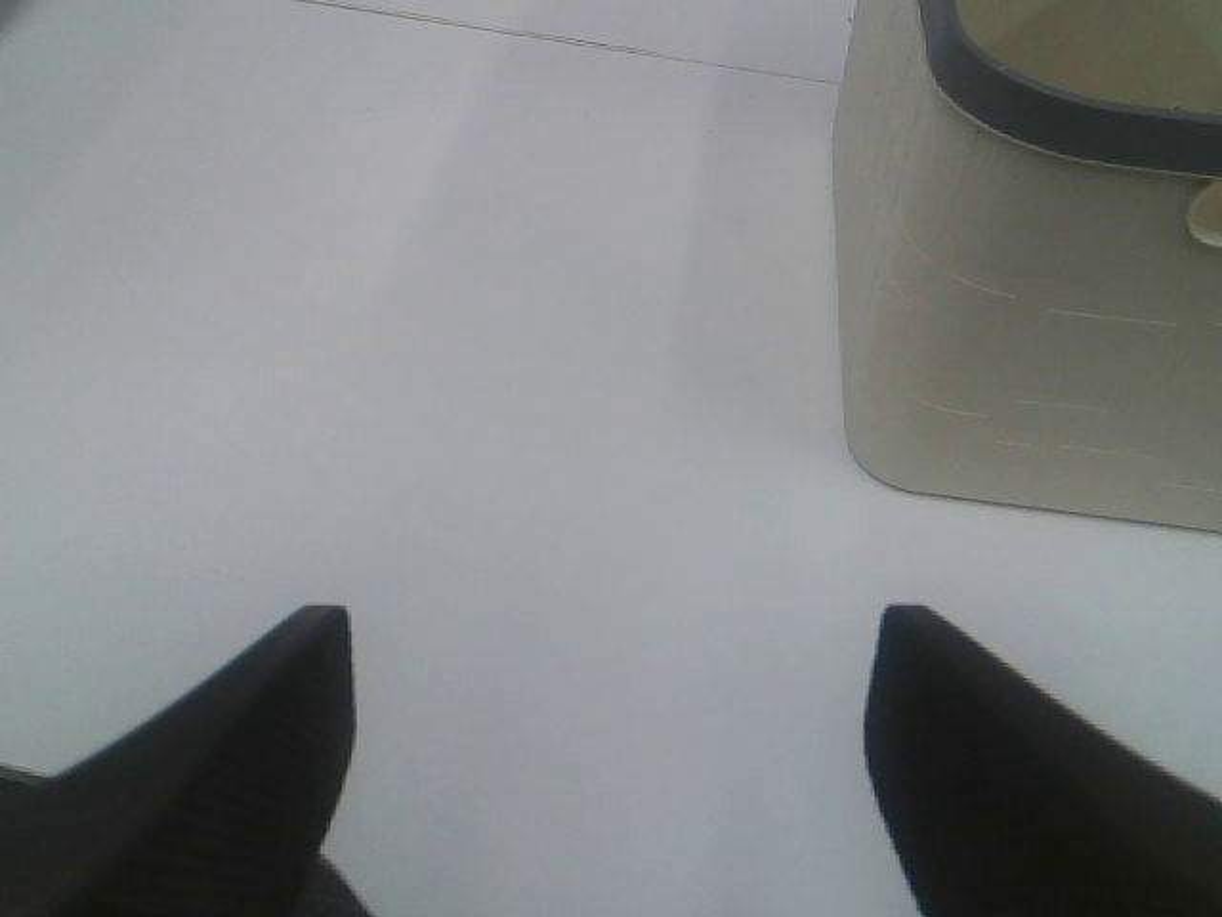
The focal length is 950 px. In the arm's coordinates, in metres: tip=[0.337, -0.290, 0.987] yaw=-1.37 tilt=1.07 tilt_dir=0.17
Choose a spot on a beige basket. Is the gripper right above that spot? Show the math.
Beige basket: pixel (1032, 365)
Spot straight below the gripper: below the picture
Offset right in the picture ≈ 0.174 m
Offset up in the picture ≈ 0.197 m
Picture right, in the arm's axes = (cos(yaw), sin(yaw)) = (cos(-1.37), sin(-1.37)) = (0.199, -0.980)
Picture up, in the arm's axes = (-sin(yaw), cos(yaw)) = (0.980, 0.199)
Move = offset right · picture right + offset up · picture up = 0.174 · (0.199, -0.980) + 0.197 · (0.980, 0.199) = (0.228, -0.131) m
Target = tip + move = (0.337, -0.290) + (0.228, -0.131) = (0.565, -0.421) m
Length of the move = √(0.228² + (-0.131)²) = 0.263 m
Lined up (within 0.02 m)? 0.263 ≥ 0.02, so no
